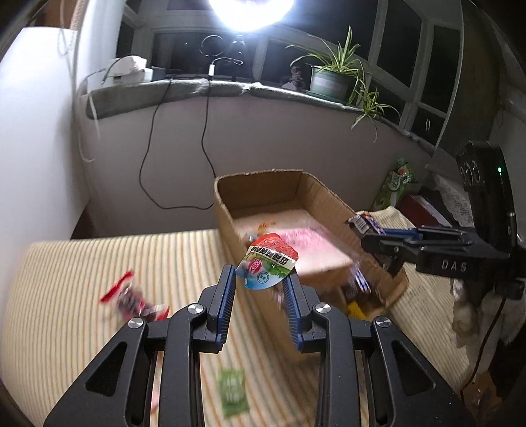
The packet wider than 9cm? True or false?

False

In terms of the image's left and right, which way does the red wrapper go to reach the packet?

right

